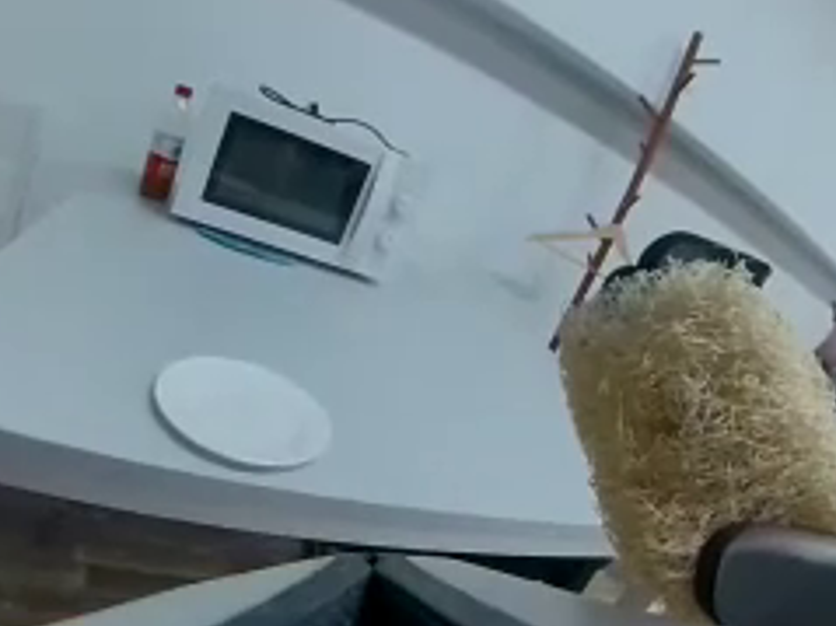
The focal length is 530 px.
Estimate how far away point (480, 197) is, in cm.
154.8
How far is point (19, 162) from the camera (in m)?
0.935
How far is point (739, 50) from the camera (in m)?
1.458
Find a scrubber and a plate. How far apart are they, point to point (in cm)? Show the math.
Scrubber: pixel (715, 424), depth ≈ 10.2 cm
Plate: pixel (239, 417), depth ≈ 42.4 cm
Offset in the image plane ≈ 19.3 cm
Depth offset = 42.4 - 10.2 = 32.2 cm
Straight-line distance = sqrt(offset in the image plane^2 + depth offset^2) = sqrt(19.3^2 + 32.2^2) = 37.5 cm
